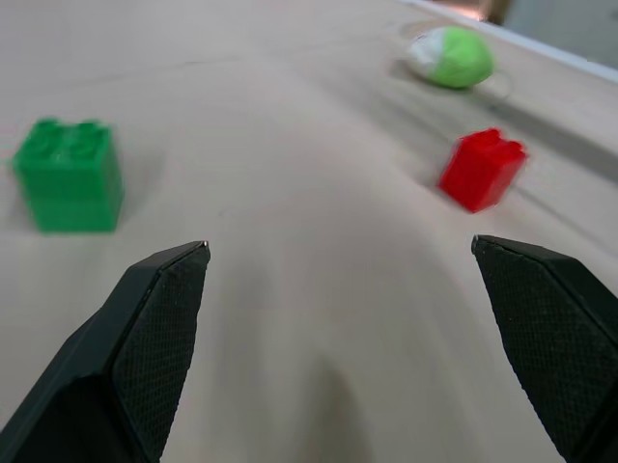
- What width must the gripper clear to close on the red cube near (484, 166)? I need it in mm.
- 38 mm.
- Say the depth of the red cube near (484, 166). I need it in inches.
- 8.5 in.
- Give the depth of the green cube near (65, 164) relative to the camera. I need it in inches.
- 5.8 in.
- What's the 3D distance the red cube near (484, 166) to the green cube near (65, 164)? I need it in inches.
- 8.2 in.
